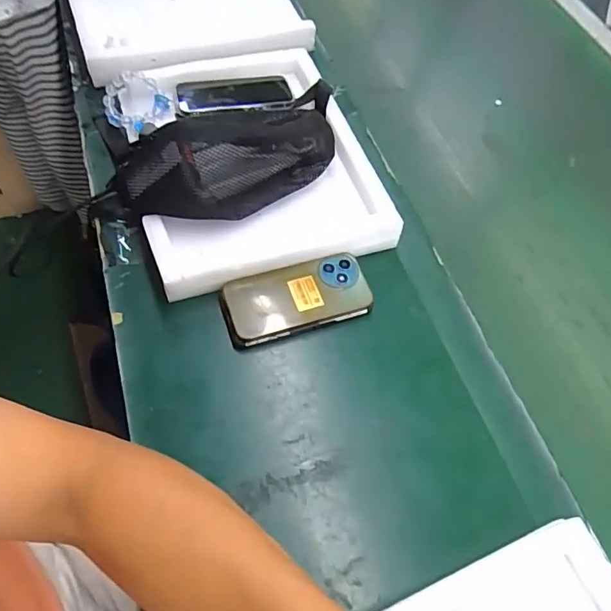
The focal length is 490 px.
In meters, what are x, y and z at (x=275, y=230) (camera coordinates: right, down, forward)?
(-0.035, -0.089, 0.569)

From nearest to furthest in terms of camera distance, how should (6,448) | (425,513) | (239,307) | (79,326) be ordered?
(6,448), (425,513), (239,307), (79,326)

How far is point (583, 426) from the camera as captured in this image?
0.850 meters

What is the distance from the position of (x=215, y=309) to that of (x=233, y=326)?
43mm

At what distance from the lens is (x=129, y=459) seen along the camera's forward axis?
308 millimetres

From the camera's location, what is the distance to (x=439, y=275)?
23.15 inches

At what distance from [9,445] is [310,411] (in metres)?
0.281

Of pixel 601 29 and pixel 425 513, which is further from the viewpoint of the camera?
pixel 601 29

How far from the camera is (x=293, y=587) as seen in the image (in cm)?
25.5

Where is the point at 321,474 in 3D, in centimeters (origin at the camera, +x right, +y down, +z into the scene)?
(1.5, 16.3, 47.2)

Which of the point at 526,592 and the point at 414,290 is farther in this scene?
the point at 414,290

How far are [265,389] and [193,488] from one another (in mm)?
211

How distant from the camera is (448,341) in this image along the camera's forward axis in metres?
0.571

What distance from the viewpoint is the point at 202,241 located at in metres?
0.559

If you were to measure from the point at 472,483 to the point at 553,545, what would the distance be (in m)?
0.079

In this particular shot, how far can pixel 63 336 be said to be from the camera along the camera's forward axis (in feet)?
4.391

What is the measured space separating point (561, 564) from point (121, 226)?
1.864 feet

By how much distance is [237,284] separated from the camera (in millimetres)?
544

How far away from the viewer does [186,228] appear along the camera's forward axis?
0.563m

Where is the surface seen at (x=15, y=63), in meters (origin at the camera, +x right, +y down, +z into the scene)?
(-0.555, -0.462, 0.913)

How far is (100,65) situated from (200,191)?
0.308 m

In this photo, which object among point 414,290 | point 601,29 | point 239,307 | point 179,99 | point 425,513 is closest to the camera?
point 425,513

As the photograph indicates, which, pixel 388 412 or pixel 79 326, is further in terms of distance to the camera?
pixel 79 326
